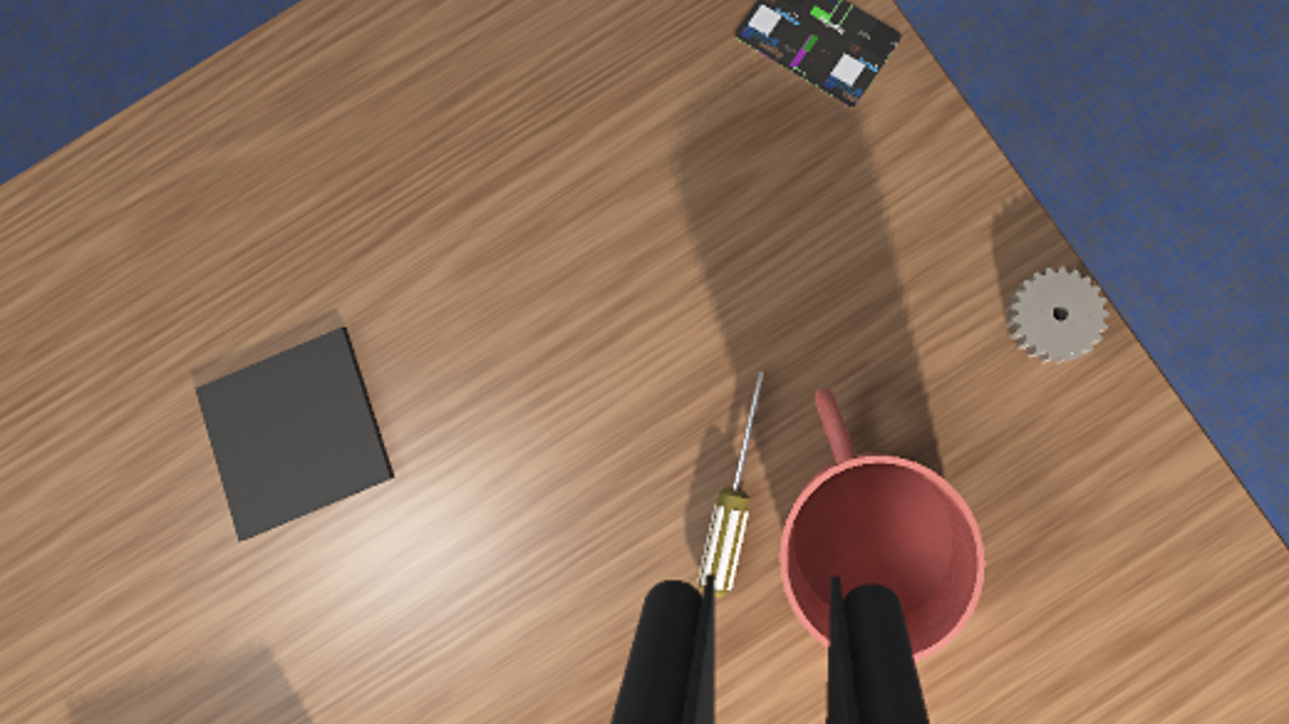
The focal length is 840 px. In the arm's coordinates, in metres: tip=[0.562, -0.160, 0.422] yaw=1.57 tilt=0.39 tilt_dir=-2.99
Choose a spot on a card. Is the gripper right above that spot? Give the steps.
Card: at (819, 35)
Where the gripper would land: (816, 486)
Offset right in the image ≈ -0.001 m
Offset up in the image ≈ 0.261 m
Image right, in the arm's axes = (cos(yaw), sin(yaw)) = (cos(1.57), sin(1.57)) = (0.001, 1.000)
Image up, in the arm's axes = (-sin(yaw), cos(yaw)) = (-1.000, 0.001)
Move = offset right · image right + offset up · image up = -0.001 · (0.001, 1.000) + 0.261 · (-1.000, 0.001) = (-0.261, -0.001) m
Target = tip + move = (0.562, -0.160) + (-0.261, -0.001) = (0.301, -0.161) m
Length of the move = √((-0.261)² + (-0.001)²) = 0.261 m
Lined up (within 0.02 m)? 0.261 ≥ 0.02, so no
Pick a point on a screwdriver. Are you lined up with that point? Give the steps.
Screwdriver: at (730, 516)
Where the gripper would land: (816, 486)
Offset right in the image ≈ -0.045 m
Offset up in the image ≈ -0.016 m
Image right, in the arm's axes = (cos(yaw), sin(yaw)) = (cos(1.57), sin(1.57)) = (0.001, 1.000)
Image up, in the arm's axes = (-sin(yaw), cos(yaw)) = (-1.000, 0.001)
Move = offset right · image right + offset up · image up = -0.045 · (0.001, 1.000) + (-0.016) · (-1.000, 0.001) = (0.016, -0.045) m
Target = tip + move = (0.562, -0.160) + (0.016, -0.045) = (0.578, -0.205) m
Length of the move = √(0.016² + (-0.045)²) = 0.048 m
Lined up (within 0.02 m)? 0.048 ≥ 0.02, so no
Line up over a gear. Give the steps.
Gear: at (1069, 308)
Where the gripper would land: (816, 486)
Offset right in the image ≈ 0.133 m
Offset up in the image ≈ 0.095 m
Image right, in the arm's axes = (cos(yaw), sin(yaw)) = (cos(1.57), sin(1.57)) = (0.001, 1.000)
Image up, in the arm's axes = (-sin(yaw), cos(yaw)) = (-1.000, 0.001)
Move = offset right · image right + offset up · image up = 0.133 · (0.001, 1.000) + 0.095 · (-1.000, 0.001) = (-0.095, 0.133) m
Target = tip + move = (0.562, -0.160) + (-0.095, 0.133) = (0.467, -0.027) m
Length of the move = √((-0.095)² + 0.133²) = 0.163 m
Lined up already (within 0.02 m)? 0.163 ≥ 0.02, so no
